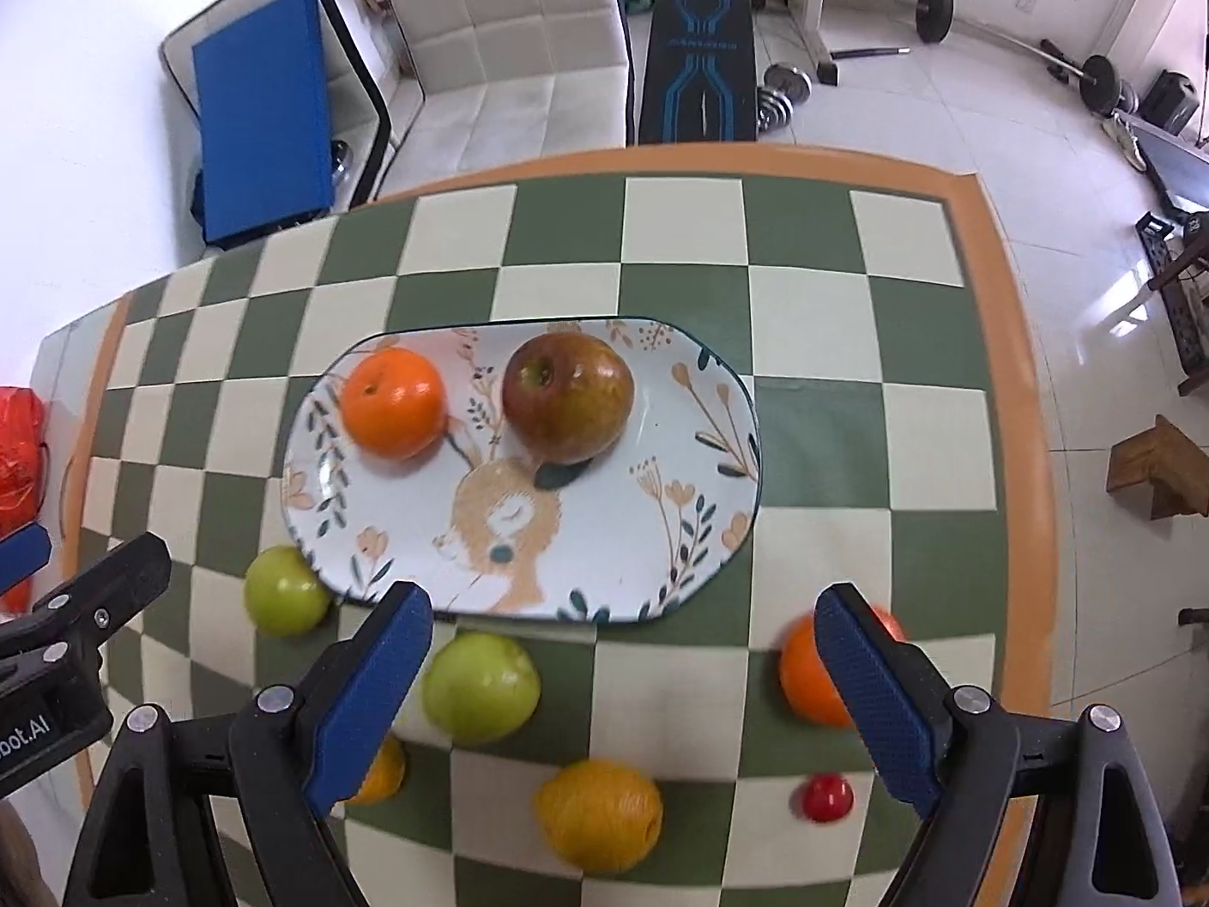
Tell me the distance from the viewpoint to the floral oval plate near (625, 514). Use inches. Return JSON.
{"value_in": 11}
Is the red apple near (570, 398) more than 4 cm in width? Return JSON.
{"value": true}
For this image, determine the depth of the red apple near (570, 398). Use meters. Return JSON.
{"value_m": 0.23}
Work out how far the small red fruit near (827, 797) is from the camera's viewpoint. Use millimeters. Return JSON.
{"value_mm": 209}
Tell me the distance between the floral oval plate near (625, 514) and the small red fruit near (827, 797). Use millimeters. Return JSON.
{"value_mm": 186}
